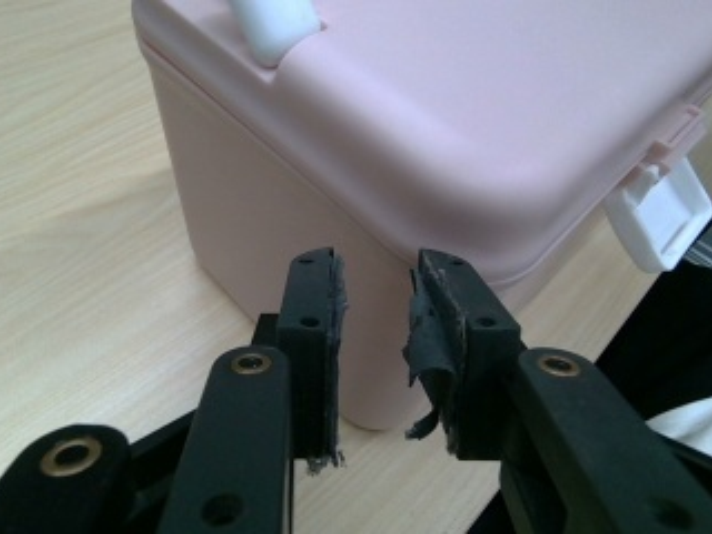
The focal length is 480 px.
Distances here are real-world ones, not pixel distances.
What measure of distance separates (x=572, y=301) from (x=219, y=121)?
0.221m

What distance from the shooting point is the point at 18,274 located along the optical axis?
0.238m

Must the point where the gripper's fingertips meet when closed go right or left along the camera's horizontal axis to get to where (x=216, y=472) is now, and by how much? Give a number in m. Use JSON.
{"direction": "left", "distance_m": 0.020}

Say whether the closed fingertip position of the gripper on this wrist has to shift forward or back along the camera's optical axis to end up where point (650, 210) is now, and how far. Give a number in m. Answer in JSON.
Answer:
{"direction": "forward", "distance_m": 0.050}

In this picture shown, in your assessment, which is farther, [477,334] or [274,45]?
[274,45]

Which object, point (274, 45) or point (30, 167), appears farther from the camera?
point (30, 167)

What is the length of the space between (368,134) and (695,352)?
0.345 meters

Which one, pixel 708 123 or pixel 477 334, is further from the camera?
pixel 708 123

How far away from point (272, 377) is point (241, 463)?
0.016 m

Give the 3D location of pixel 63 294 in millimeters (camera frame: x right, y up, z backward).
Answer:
(-147, -14, -235)

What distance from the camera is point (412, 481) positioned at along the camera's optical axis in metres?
0.207

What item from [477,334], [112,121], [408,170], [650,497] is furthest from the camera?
[112,121]

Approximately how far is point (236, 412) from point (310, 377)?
1.8 centimetres

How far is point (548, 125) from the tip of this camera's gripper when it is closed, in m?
0.057

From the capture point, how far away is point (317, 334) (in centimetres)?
7.5

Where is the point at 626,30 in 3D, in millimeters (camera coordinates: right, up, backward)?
(80, 71, -146)

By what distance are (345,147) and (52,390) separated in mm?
181

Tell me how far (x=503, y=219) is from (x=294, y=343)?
5.8cm

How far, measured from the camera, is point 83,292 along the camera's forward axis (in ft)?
0.779

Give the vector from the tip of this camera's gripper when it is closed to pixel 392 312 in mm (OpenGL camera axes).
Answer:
(5, -4, -14)

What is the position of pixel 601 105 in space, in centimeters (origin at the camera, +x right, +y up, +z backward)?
(6.2, 4.1, -12.3)

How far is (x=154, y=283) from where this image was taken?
247 millimetres

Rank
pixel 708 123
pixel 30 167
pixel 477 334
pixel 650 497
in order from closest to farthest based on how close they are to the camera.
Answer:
pixel 650 497 → pixel 477 334 → pixel 30 167 → pixel 708 123

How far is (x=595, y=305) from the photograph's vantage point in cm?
27.9

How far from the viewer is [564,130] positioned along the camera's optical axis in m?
0.116

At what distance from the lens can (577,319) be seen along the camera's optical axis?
0.272 metres

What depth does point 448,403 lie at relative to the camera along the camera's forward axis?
0.080 m
